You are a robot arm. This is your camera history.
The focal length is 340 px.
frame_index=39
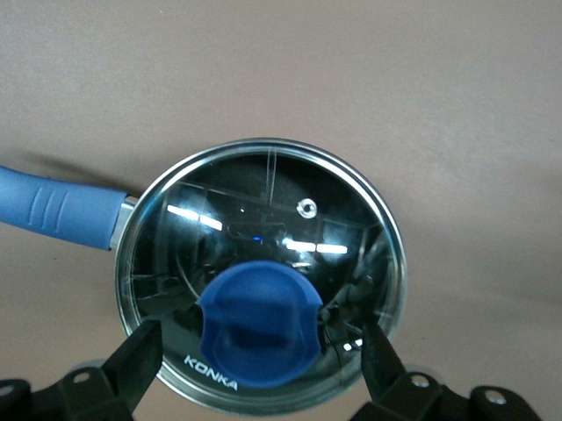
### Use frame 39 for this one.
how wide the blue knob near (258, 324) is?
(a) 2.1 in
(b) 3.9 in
(a)

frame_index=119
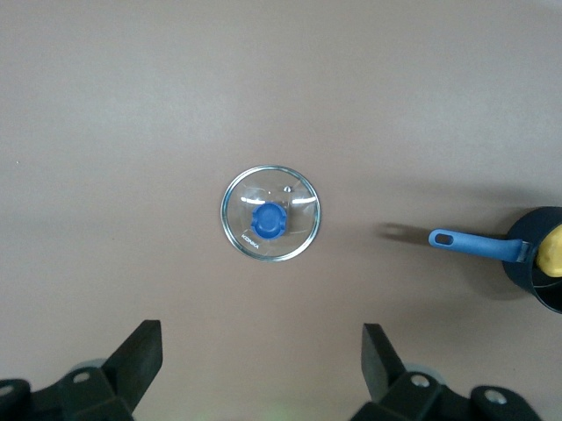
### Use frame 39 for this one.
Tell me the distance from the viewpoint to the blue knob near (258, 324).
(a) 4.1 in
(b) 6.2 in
(b)

